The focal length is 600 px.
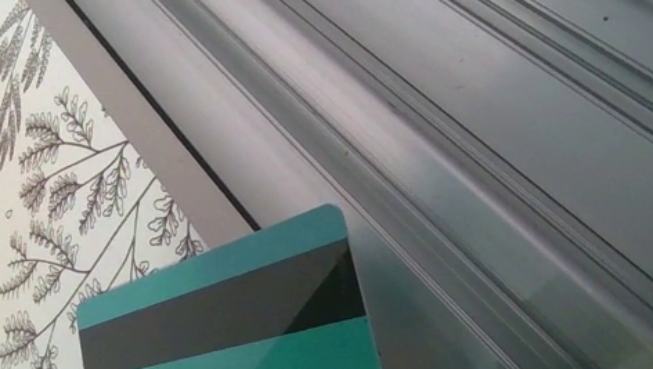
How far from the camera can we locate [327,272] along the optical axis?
98 mm

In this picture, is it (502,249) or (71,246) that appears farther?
(71,246)

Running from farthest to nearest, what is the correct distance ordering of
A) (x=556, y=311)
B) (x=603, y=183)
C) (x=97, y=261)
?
(x=97, y=261) > (x=603, y=183) > (x=556, y=311)

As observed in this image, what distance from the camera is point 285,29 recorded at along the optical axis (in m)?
0.13

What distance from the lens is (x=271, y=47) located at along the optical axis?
0.13 meters

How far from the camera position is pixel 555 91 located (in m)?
0.12

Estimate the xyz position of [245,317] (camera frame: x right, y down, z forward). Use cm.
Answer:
(-1.5, 2.4, 10.8)

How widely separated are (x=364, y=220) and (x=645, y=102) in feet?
0.18

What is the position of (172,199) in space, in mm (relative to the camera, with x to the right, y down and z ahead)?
(-33, 3, 125)

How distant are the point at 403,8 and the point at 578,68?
4.3cm

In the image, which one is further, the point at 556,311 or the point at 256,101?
the point at 256,101

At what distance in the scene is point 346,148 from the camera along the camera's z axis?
0.377 ft

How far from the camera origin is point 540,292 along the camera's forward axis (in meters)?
0.10

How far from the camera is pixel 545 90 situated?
0.12m

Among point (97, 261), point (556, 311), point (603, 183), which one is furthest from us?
point (97, 261)

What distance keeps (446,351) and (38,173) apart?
4.74 inches

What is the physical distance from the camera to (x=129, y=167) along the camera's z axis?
0.440 feet

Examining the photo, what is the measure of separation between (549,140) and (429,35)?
37 mm

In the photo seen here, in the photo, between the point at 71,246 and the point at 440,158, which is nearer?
the point at 440,158

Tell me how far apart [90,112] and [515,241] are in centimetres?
10.5

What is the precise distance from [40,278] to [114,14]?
0.243 feet

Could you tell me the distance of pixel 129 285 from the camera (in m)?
0.13

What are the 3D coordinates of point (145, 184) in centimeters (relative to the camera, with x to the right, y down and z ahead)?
(-4.0, 0.0, 13.0)
